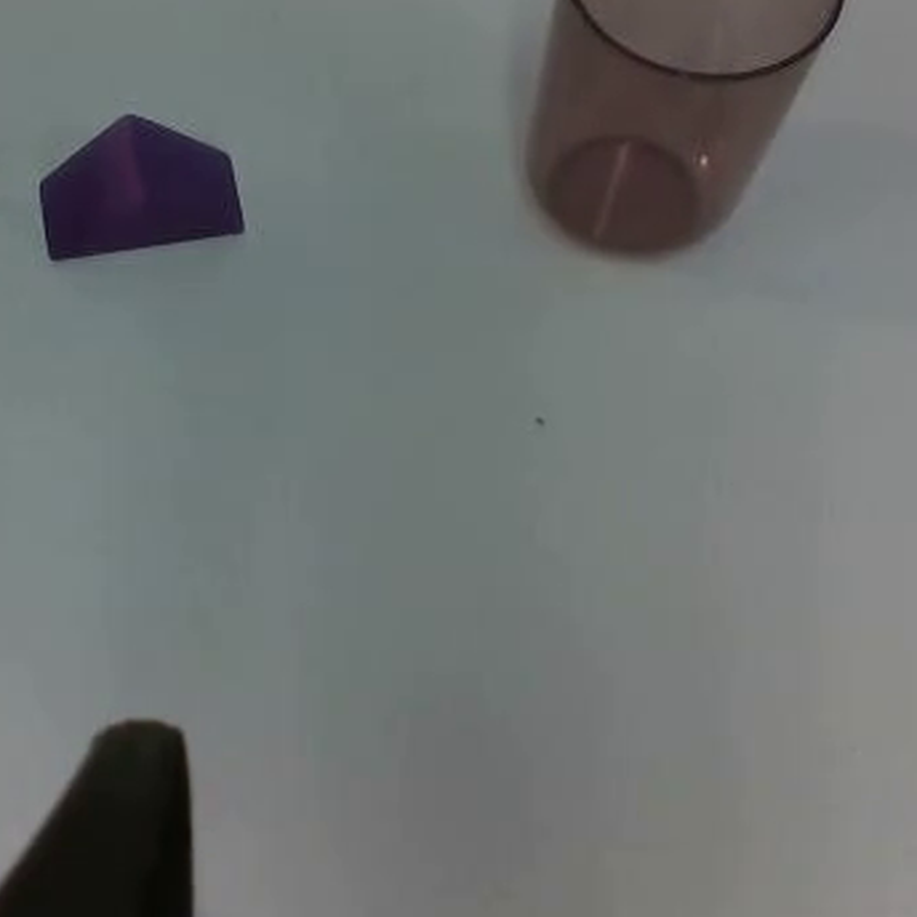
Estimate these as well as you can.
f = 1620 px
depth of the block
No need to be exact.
Approximately 46 centimetres.

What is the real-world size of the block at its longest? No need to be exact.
Approximately 6 centimetres.

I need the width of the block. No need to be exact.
Approximately 4 centimetres.

